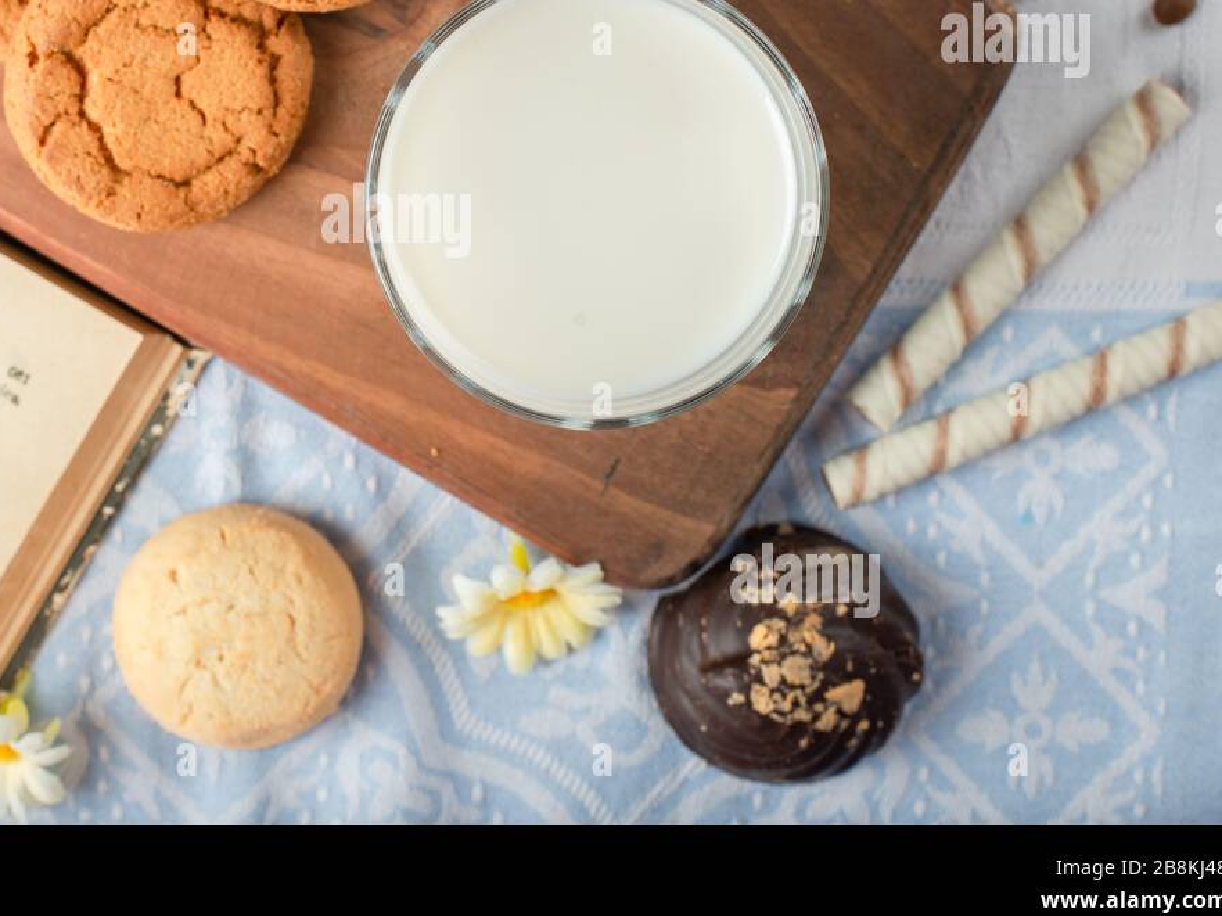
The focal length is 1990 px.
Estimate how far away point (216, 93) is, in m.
0.409
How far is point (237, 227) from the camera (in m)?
0.428
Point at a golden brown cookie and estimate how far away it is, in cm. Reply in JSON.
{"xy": [154, 86], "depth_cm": 41.0}
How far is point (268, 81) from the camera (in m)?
0.409
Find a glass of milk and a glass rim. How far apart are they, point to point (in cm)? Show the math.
Glass of milk: pixel (596, 194), depth ≈ 38.0 cm
Glass rim: pixel (787, 275), depth ≈ 38.5 cm
Difference in the image plane ≈ 4.0 cm
Depth difference = 38.5 − 38.0 = 0.5 cm
Total distance = √(difference in the image plane² + depth difference²) = √(4.0² + 0.5²) = 4.0 cm
